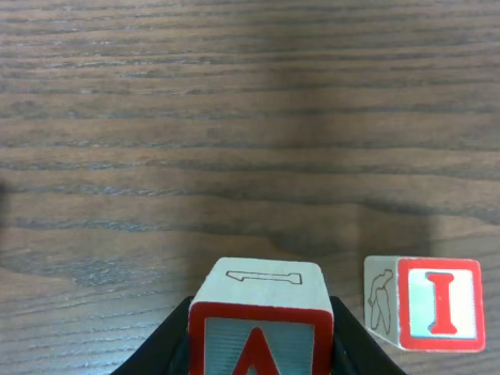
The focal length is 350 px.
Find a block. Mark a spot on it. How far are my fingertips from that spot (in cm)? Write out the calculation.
Where the fingertips would meet: pixel (253, 316), depth ≈ 9.5 cm
Block: pixel (260, 322), depth ≈ 7.1 cm
Forward = object depth - fingertip depth = 7.1 - 9.5 = -2.4 cm
Right of the fingertips ≈ 0.2 cm
Down from the fingertips ≈ -0.8 cm
Distance = √(forward² + right² + down²) = √((-2.4)² + 0.2² + (-0.8)²) = 2.5 cm
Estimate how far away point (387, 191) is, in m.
0.15
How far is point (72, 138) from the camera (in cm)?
14.6
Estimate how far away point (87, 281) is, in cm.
13.7
